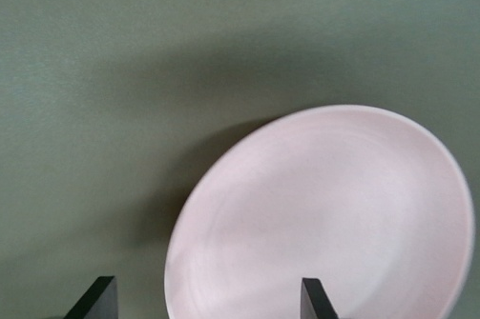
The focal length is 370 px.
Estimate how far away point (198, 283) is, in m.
0.229
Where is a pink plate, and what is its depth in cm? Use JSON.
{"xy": [345, 196], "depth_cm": 24.2}
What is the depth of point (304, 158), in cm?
23.0
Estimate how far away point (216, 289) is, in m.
0.235
